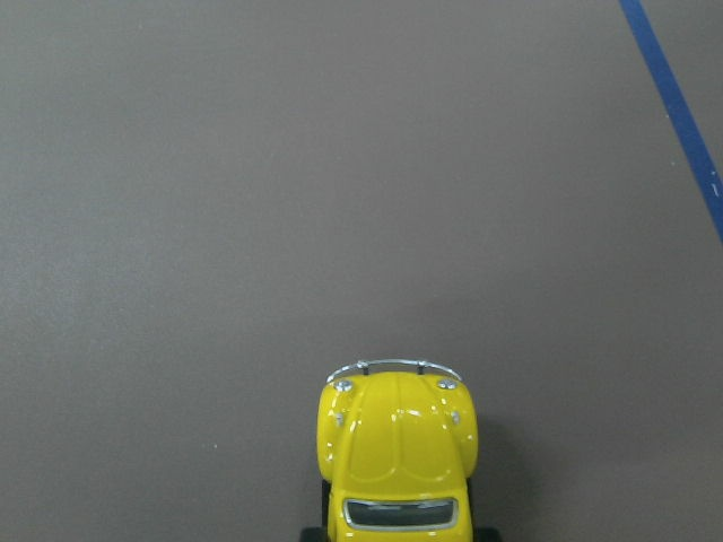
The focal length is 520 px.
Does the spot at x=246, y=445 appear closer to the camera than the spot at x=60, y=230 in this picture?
Yes
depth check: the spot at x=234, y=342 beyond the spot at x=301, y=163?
No
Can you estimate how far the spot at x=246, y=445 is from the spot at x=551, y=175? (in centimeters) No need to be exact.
17 cm
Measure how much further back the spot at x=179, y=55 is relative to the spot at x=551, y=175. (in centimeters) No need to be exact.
4 cm
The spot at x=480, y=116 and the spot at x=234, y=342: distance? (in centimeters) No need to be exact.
15 cm
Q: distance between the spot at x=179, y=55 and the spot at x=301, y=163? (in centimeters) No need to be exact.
10 cm
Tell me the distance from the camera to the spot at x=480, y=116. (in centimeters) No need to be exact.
25 cm
